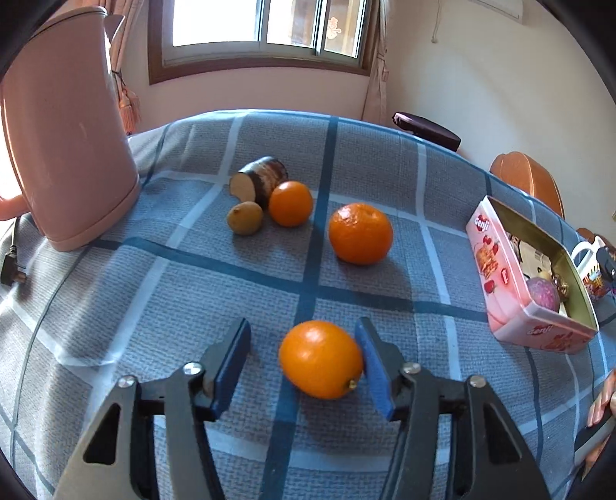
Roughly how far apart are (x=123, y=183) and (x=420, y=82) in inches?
98.68

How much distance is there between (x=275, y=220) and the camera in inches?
7.04

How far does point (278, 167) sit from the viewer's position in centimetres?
19.0

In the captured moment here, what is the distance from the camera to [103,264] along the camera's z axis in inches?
5.62

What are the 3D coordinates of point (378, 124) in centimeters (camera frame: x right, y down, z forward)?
(73.5, -132.6, 187.7)

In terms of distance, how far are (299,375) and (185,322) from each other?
0.248ft

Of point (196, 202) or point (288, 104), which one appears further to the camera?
point (288, 104)

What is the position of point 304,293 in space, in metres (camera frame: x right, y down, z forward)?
(0.002, 0.019, 0.150)

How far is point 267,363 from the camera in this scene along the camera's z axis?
0.382 ft

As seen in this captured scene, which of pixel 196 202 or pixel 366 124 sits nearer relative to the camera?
pixel 196 202

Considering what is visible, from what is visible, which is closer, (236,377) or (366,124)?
(236,377)

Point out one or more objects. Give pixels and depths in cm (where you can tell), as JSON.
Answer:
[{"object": "pink tin", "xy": [500, 269], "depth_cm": 14.6}, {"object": "small brownish fruit", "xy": [245, 218], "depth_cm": 16.7}, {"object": "small orange", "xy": [321, 359], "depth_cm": 9.0}, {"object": "pink kettle", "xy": [65, 130]}]

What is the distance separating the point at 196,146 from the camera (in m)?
0.22

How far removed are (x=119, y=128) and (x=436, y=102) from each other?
8.129 feet

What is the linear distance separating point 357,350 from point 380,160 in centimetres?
20.1

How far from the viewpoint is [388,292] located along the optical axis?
156 mm

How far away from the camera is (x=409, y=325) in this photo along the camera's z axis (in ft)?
0.46

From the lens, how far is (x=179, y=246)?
0.16 m
